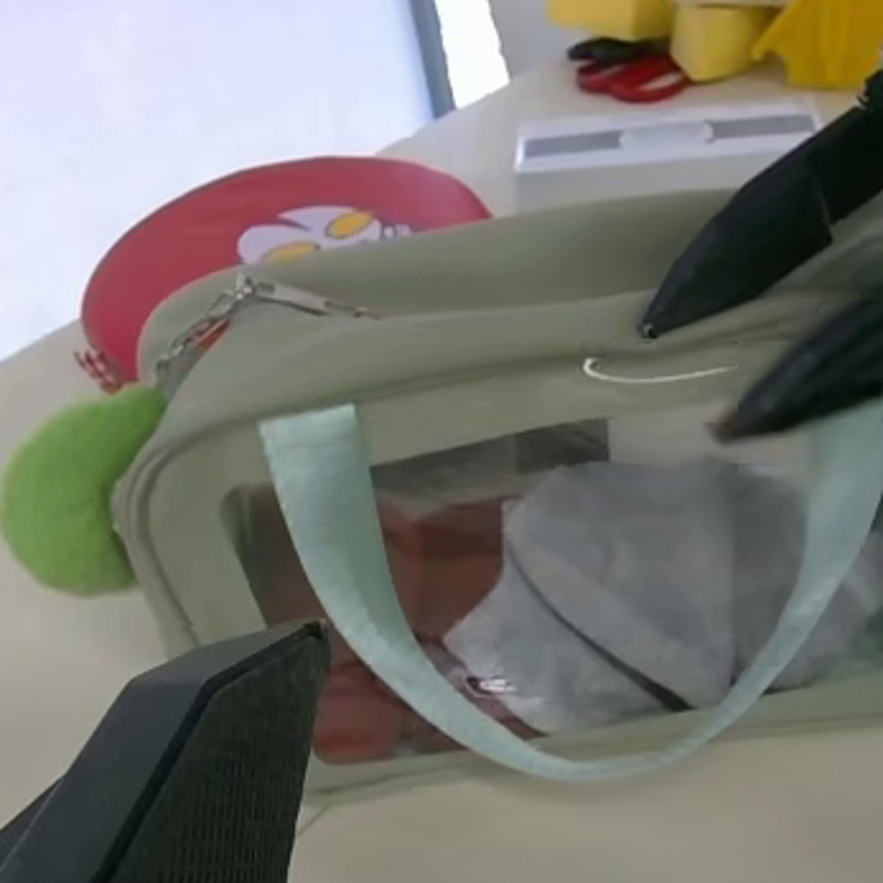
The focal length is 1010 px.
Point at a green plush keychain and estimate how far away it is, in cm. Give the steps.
Position in the image: (69, 489)
Opposite edges: (58, 588), (88, 399)
Size in pixels = sqrt((88 - 58)**2 + (588 - 399)**2) = 191 px
Real size ~ 4.8 cm
Distance from the camera = focal length * real size / size in pixels = 1010 * 4.8 / 191 = 25.4 cm
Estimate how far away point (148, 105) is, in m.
0.791
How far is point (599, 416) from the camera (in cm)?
24.9
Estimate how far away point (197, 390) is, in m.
0.248
